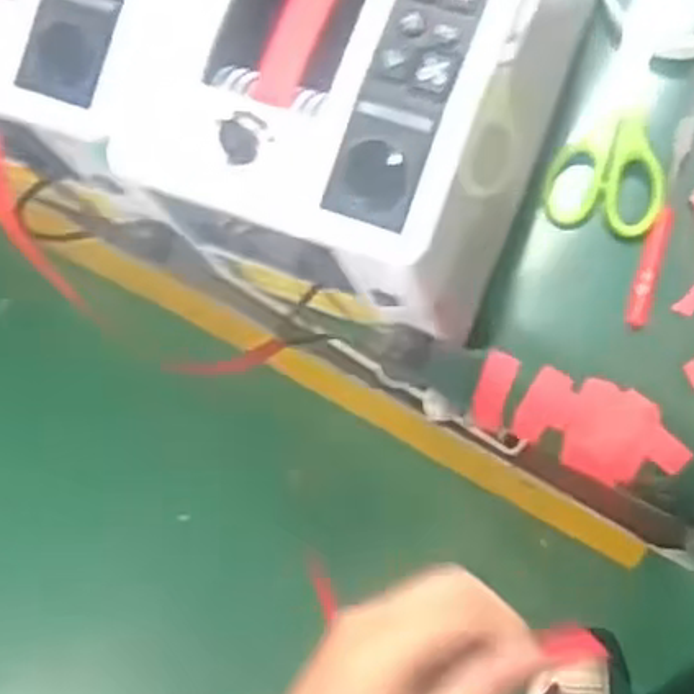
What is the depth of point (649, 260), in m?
0.50
